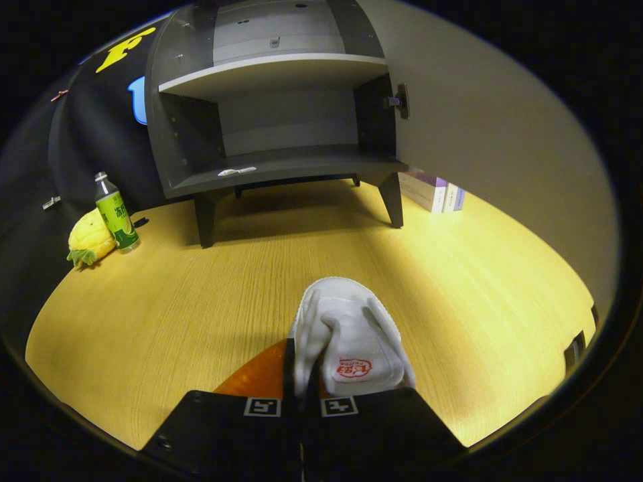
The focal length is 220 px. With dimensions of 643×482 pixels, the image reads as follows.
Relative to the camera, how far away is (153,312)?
0.18 metres

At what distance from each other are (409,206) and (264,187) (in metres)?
0.40

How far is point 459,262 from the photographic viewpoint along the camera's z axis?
0.850ft

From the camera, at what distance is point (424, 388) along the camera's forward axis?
11.7 cm

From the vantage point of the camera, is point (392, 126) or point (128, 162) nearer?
point (392, 126)

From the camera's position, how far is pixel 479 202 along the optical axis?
0.49 metres

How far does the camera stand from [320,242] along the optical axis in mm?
314

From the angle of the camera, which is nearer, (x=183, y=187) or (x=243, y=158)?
(x=183, y=187)

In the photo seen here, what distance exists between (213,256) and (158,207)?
1.463 ft

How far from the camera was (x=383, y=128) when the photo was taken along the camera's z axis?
0.33m

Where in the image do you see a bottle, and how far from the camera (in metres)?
(115, 213), 0.274 metres

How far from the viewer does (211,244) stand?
31.9 cm

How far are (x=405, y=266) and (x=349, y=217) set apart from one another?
16.4 cm

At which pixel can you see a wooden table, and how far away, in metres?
(170, 335), 0.162 metres

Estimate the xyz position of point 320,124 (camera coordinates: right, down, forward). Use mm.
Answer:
(4, -312, 447)

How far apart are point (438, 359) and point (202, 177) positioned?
366mm

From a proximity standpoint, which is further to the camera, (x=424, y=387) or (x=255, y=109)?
(x=255, y=109)

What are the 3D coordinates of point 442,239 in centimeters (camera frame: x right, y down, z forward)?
(19.2, -0.4, 31.2)

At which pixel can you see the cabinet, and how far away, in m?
(270,114), 0.414 m

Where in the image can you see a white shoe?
(352,338)

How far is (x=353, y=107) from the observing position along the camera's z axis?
1.410 feet
